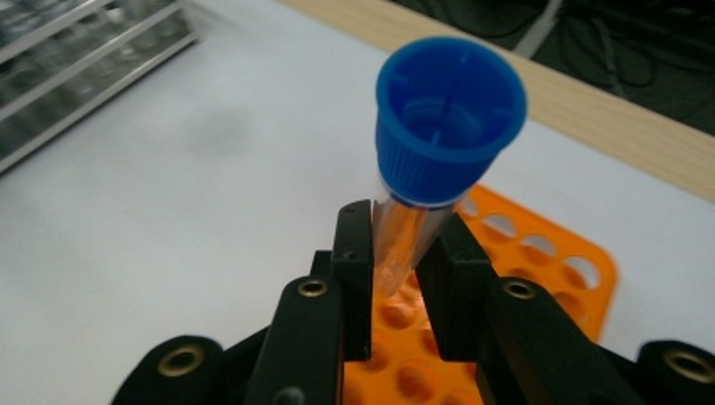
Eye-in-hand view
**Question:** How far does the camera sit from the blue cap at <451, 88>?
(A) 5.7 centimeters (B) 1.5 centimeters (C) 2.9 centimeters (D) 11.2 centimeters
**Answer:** A

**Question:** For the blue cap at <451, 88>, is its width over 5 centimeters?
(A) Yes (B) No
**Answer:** B

